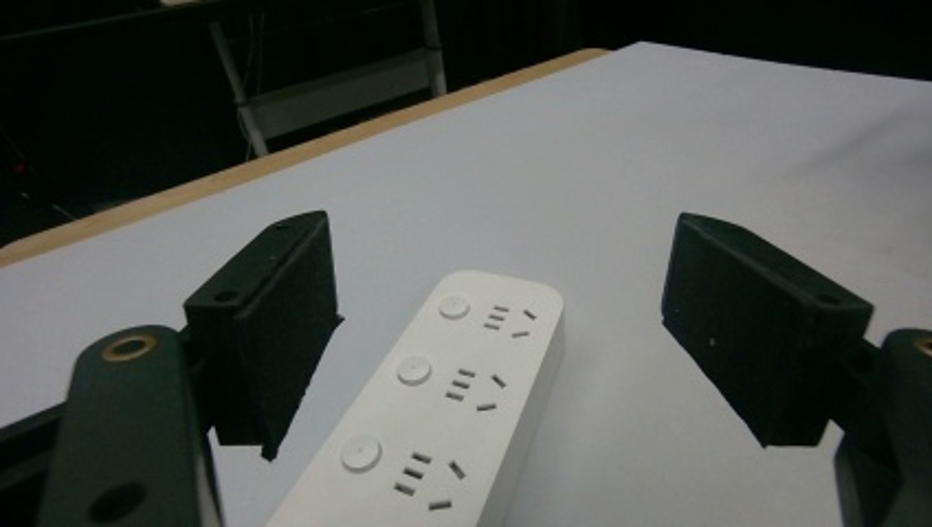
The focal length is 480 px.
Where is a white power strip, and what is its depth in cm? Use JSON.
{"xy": [416, 466], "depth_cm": 17.8}
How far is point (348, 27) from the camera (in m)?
1.766
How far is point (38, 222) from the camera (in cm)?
145.0
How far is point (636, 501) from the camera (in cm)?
18.7
